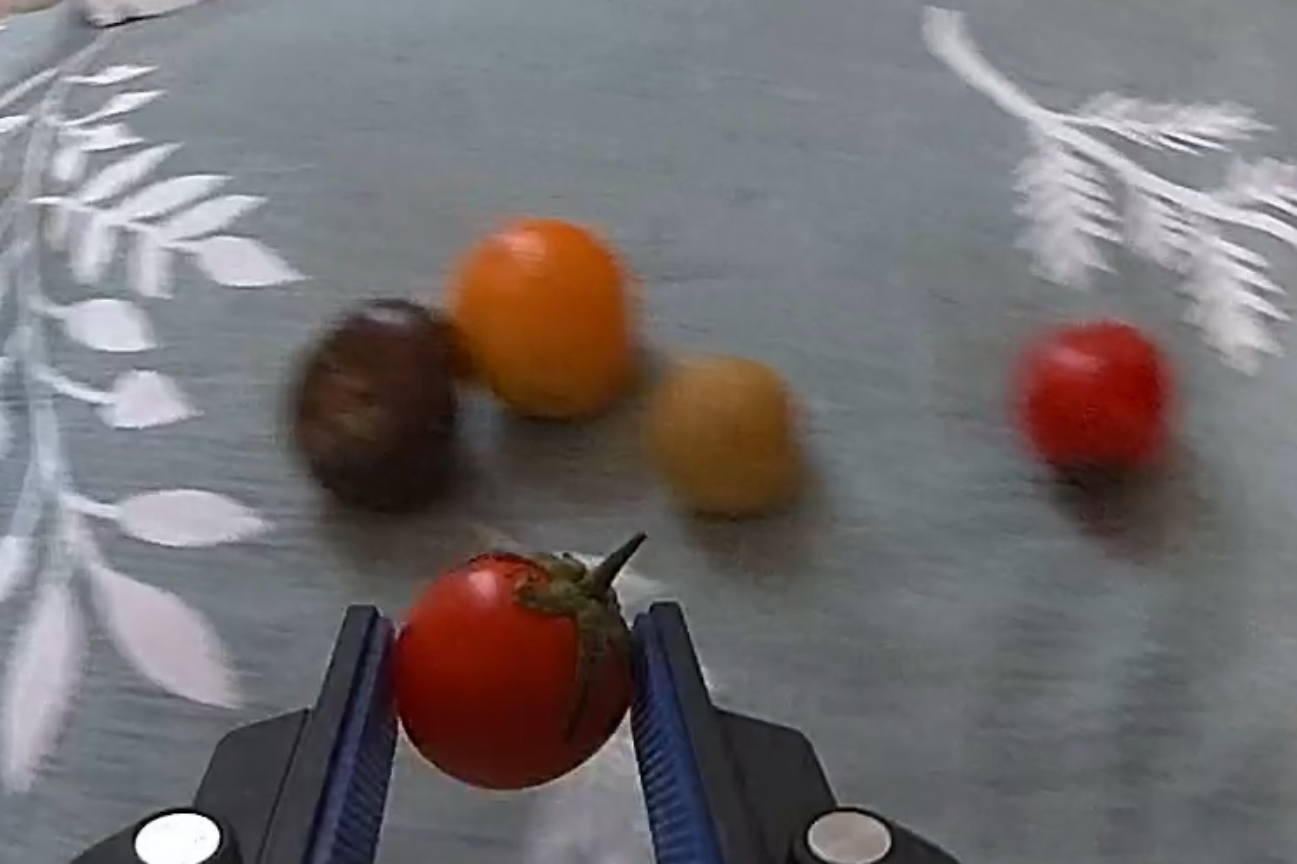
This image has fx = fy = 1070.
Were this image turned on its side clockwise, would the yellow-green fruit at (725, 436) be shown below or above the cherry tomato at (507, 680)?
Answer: below
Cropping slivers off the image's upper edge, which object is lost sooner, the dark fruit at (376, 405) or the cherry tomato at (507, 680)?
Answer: the dark fruit
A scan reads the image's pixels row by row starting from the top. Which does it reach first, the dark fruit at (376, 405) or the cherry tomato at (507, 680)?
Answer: the dark fruit
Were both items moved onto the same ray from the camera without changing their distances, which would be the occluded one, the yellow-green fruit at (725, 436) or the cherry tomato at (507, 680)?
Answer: the yellow-green fruit
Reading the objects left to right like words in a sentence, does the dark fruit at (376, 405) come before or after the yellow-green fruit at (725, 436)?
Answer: before
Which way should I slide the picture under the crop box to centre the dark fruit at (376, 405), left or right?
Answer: right
